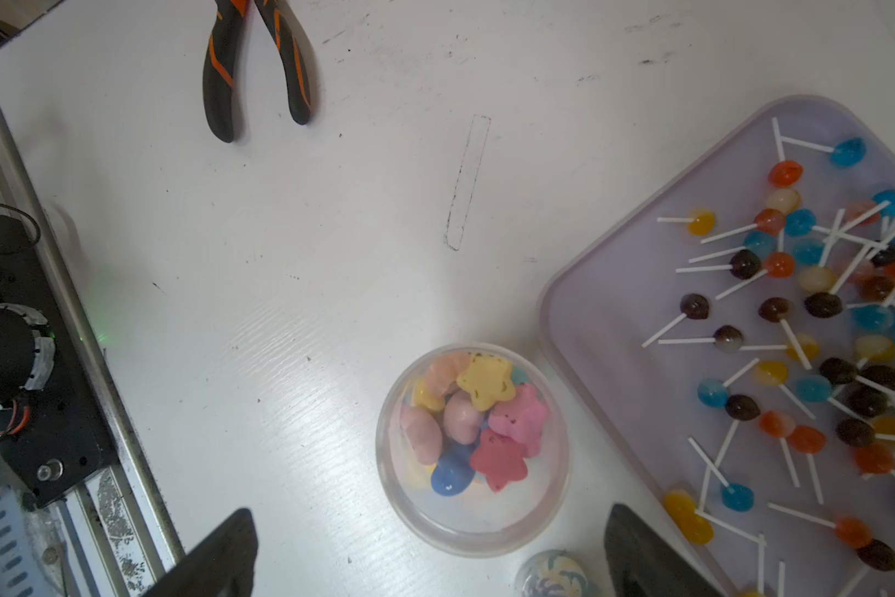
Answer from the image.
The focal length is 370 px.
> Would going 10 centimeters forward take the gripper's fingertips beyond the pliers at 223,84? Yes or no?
no
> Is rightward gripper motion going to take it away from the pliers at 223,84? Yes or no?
yes
